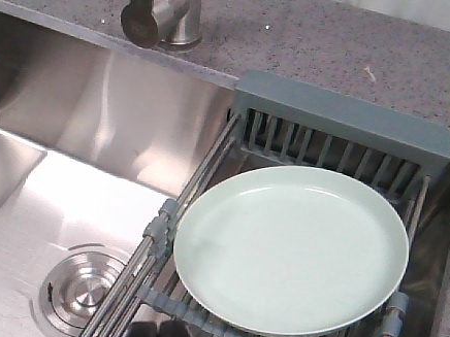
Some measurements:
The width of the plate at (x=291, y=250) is 0.179 m.
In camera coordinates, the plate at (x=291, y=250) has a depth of 0.434 m.
